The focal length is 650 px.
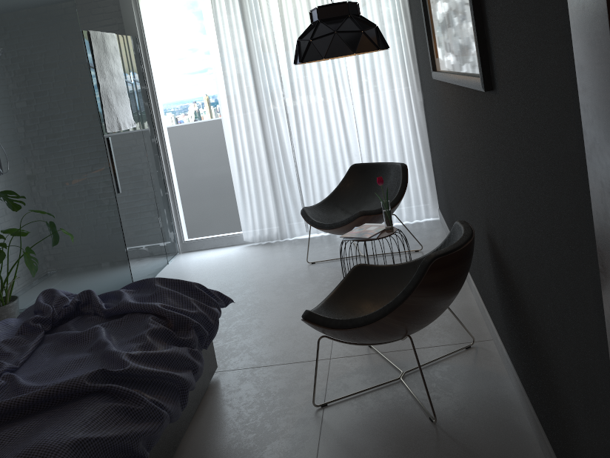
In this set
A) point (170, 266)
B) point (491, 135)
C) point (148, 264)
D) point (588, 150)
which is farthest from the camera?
point (170, 266)

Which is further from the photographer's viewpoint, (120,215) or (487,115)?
(120,215)

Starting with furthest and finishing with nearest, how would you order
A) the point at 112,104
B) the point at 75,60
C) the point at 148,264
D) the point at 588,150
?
the point at 148,264
the point at 112,104
the point at 75,60
the point at 588,150

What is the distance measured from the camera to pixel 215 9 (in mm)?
5710

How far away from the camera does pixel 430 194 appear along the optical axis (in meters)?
5.98

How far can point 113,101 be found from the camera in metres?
5.21

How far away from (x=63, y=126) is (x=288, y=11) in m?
2.18

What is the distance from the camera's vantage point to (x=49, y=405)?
93.4 inches

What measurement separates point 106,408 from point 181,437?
0.76 metres

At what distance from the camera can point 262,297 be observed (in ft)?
15.5

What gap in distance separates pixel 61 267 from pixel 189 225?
144cm

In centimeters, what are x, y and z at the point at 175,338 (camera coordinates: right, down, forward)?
(-55, 46, 284)

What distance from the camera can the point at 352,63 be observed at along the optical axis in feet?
18.9

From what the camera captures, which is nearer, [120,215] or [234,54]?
[120,215]

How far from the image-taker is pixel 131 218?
534 cm

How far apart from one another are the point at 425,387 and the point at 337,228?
7.05 feet

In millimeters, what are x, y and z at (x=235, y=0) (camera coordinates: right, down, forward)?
(-629, -2064, 5737)

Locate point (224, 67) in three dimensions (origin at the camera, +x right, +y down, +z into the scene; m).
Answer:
(-0.73, -1.47, 5.83)

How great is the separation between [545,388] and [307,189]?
12.9 ft

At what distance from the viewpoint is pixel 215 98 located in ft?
19.9

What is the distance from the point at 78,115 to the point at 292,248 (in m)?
2.13

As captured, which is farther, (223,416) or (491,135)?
(223,416)

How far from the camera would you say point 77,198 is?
5.12 metres
